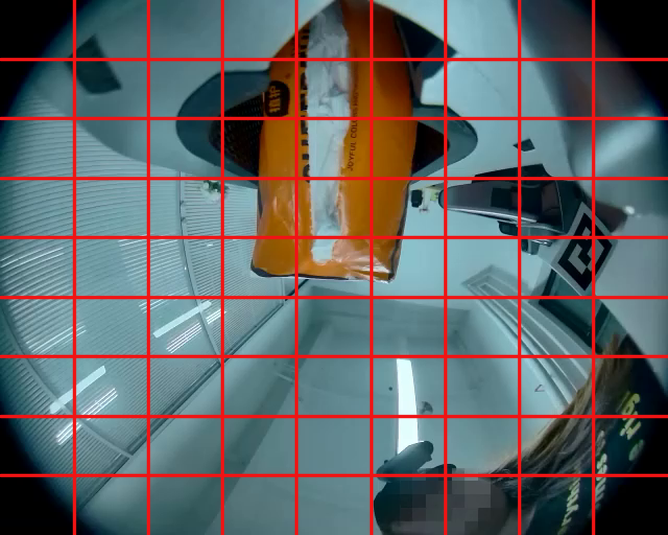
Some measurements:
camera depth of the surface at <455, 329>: 2.66 meters
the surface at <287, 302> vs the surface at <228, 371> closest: the surface at <228, 371>
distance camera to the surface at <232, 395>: 1.23 meters
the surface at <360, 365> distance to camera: 2.47 meters
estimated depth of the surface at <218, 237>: 1.05 meters
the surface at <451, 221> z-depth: 2.10 meters
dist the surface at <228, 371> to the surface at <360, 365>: 2.08 meters
